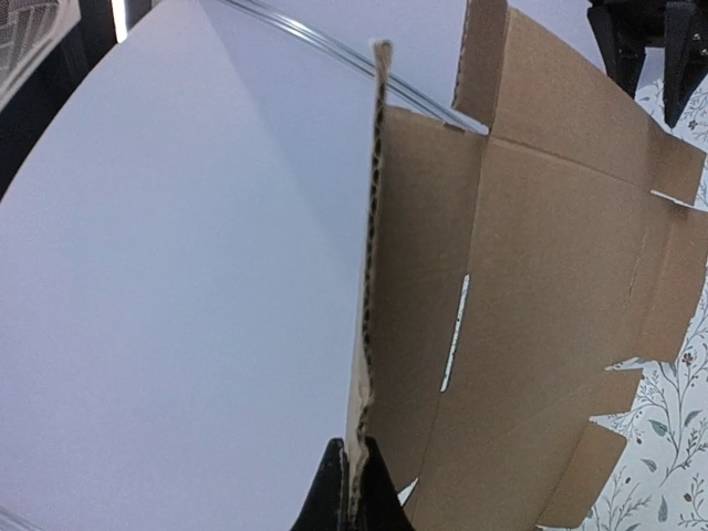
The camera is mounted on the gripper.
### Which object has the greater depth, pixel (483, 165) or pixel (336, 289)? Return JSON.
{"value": "pixel (336, 289)"}

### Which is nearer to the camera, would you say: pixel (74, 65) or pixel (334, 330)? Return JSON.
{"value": "pixel (334, 330)"}

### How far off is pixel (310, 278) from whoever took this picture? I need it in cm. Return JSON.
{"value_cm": 69.9}

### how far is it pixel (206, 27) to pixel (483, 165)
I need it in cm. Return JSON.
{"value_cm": 82.3}

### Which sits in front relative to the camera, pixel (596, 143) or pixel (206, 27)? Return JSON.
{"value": "pixel (596, 143)"}

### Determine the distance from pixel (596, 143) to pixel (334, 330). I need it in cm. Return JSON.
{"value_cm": 58.3}

